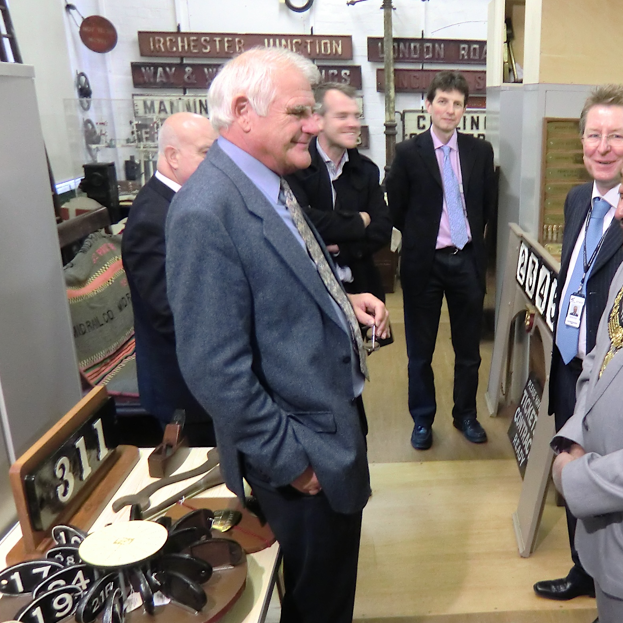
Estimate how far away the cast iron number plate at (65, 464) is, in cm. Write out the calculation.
Endpoints: (115, 413), (28, 513)
Real size ≈ 33.3 cm
Size in the image = sqrt((115 - 28)^2 + (513 - 413)^2) = 133 px
Focal length ≈ 690 px
Distance = focal length * real size / size in the image = 690 * 33.3 / 133 = 172.8 cm
